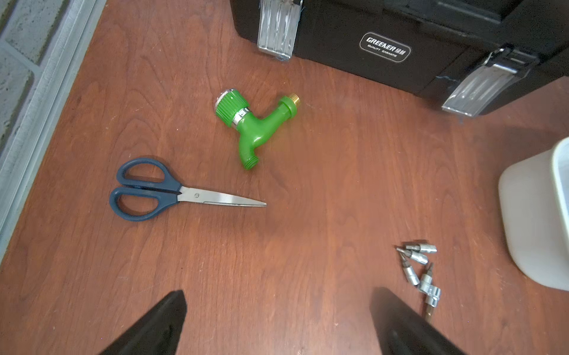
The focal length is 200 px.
[request] To measure how far the scissors is from the gripper, holding the tape's zero end at the gripper, which way would the tape run as seen from the camera, left or right?
[reply] left
[request] If x increases rightward in the image, is the image x of the green tap fitting minus the image x of the scissors positive or negative?
[reply] positive
[request] After a quarter turn clockwise of the image, which of the green tap fitting or the scissors lies closer to the right edge?
[reply] the green tap fitting
[request] Should a rope on the black toolbox @ 421,46 be pulled rightwards to centre it in the frame?
[reply] no
